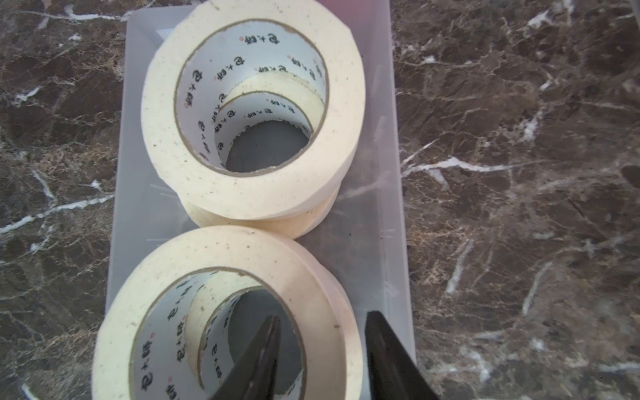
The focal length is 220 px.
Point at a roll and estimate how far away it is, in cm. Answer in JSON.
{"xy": [236, 40], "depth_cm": 12.8}
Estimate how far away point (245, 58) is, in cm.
14.0
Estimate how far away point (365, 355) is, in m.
0.163
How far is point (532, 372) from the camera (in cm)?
15.6
